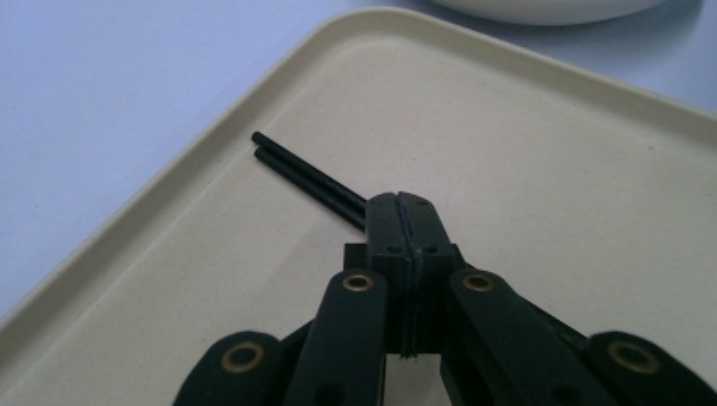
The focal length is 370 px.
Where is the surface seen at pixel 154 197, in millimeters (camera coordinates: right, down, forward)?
(-67, -2, 120)

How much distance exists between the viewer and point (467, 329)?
0.060 metres

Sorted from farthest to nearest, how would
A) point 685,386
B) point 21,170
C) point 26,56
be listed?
1. point 26,56
2. point 21,170
3. point 685,386

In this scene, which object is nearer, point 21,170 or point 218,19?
point 21,170

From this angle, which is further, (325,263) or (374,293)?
(325,263)

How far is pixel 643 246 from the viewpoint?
4.53 inches

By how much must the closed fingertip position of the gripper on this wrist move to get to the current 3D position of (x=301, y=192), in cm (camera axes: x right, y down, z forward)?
(-2.9, -1.1, 1.5)

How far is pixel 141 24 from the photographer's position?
0.181m

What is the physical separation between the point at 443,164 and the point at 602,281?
0.201ft

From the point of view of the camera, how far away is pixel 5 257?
122 mm

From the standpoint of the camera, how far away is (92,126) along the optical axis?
0.149 m

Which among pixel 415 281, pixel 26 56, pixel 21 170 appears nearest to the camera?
pixel 415 281

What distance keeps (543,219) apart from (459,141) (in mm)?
40

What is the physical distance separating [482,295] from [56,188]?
153 mm

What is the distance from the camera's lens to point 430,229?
0.080m

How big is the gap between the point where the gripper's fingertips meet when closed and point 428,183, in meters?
0.026

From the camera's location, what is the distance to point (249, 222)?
0.404 ft

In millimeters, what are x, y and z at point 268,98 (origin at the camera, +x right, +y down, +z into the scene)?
(-36, -41, 144)

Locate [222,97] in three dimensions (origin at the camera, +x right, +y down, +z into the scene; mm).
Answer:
(-58, -45, 155)

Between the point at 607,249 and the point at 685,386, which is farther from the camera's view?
the point at 607,249

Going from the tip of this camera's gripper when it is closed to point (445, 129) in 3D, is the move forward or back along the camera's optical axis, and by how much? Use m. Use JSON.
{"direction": "forward", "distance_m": 0.026}

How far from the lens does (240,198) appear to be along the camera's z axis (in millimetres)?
127

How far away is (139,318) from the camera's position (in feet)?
0.356

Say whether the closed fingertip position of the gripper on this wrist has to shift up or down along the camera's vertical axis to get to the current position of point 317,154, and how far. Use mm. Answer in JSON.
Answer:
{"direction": "up", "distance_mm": 25}

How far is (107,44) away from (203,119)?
0.246ft

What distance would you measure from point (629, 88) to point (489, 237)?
0.259 ft

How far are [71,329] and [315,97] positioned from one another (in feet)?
0.369
